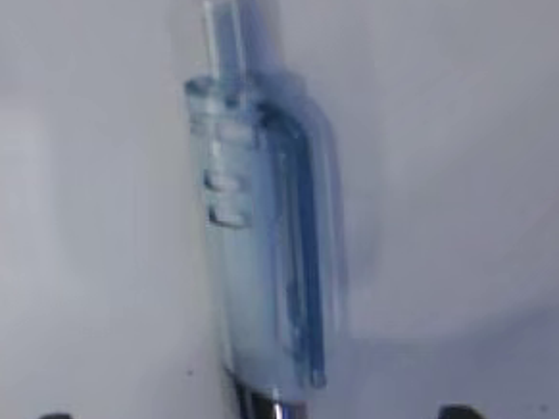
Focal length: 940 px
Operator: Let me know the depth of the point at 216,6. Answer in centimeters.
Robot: 12.5 centimeters.
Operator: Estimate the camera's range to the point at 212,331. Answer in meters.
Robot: 0.143 meters.
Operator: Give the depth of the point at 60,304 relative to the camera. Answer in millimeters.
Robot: 143 millimeters.
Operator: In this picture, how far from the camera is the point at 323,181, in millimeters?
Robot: 135 millimeters.
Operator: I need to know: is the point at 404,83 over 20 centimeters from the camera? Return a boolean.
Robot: False
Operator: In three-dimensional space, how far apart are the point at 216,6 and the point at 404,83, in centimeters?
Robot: 2.7 centimeters.
